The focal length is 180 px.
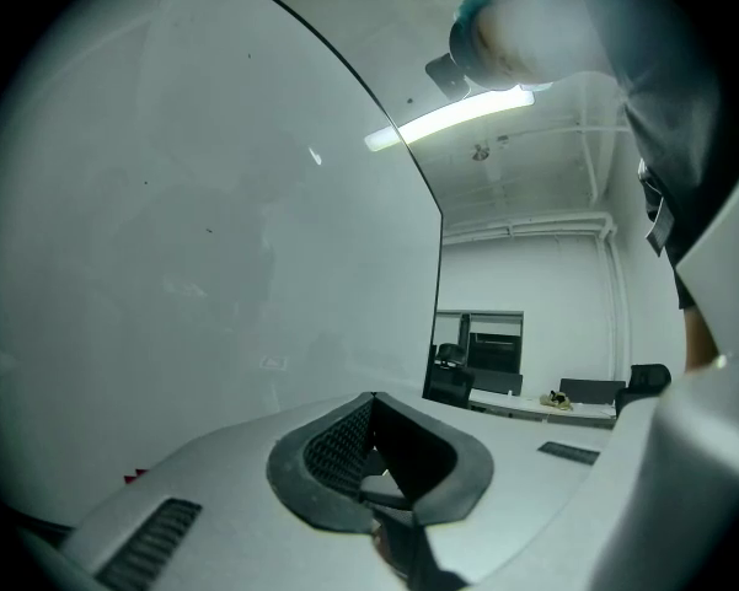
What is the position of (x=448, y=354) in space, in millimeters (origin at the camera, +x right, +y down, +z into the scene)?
(666, 501, 1454)

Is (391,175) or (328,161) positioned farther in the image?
(391,175)

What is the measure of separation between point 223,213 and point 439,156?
2269 millimetres

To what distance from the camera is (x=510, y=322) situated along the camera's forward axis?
183.0cm

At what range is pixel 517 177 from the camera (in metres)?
1.512

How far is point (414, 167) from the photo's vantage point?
51.1 cm

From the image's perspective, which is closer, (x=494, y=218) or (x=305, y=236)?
(x=305, y=236)

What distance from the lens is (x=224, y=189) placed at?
0.145m

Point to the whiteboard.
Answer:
(205,234)

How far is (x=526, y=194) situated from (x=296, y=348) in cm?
269.0

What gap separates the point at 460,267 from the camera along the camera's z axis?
2.415 m

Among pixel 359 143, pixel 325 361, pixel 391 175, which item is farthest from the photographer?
pixel 391 175

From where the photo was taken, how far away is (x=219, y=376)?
5.62 inches

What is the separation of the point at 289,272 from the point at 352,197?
176 millimetres

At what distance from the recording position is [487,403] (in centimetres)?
123.5

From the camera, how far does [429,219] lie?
23.32 inches

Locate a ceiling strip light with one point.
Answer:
(451, 116)

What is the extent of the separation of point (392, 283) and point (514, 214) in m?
2.553

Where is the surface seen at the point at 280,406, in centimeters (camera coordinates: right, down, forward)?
(-10.7, 13.1, 19.1)
